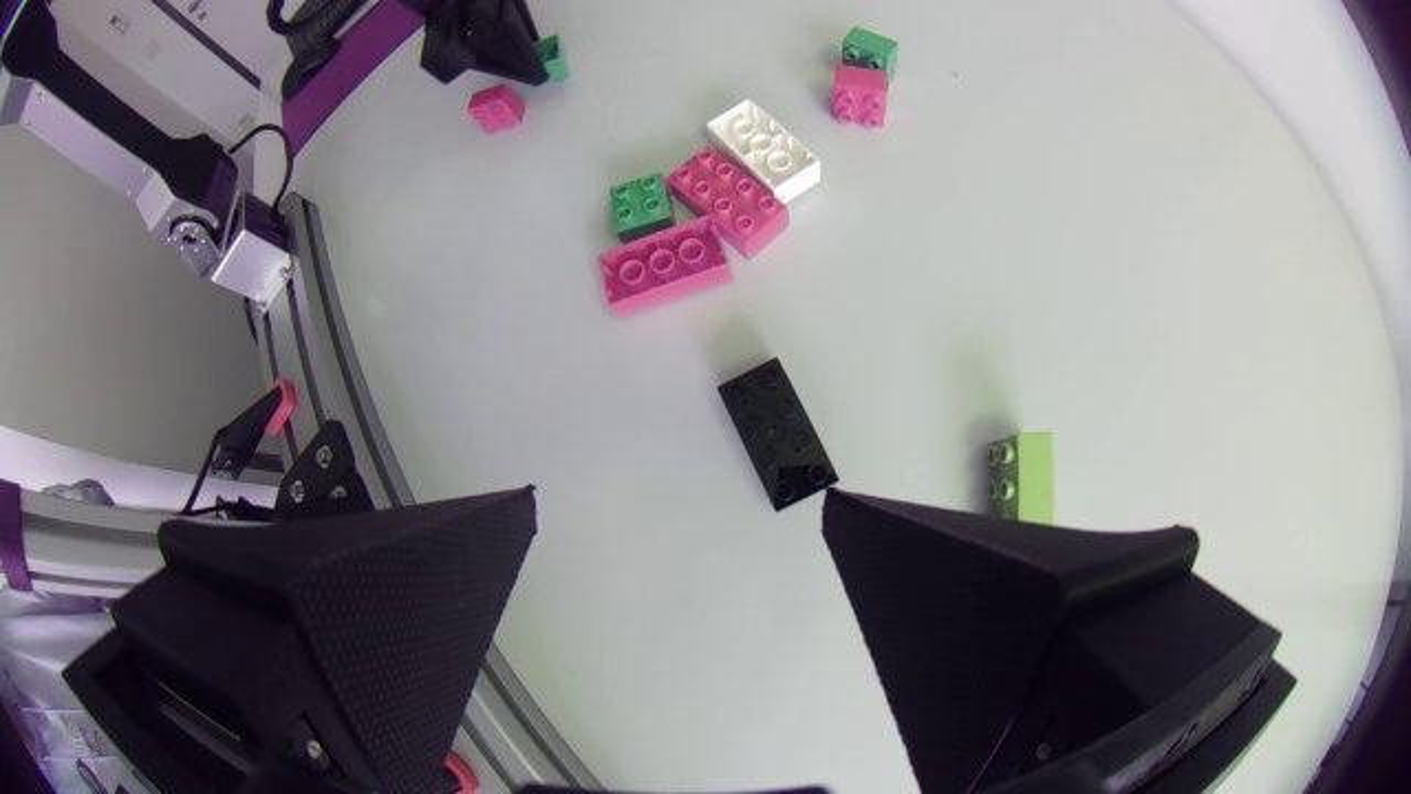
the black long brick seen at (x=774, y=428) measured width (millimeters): 30
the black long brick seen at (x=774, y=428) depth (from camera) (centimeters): 22
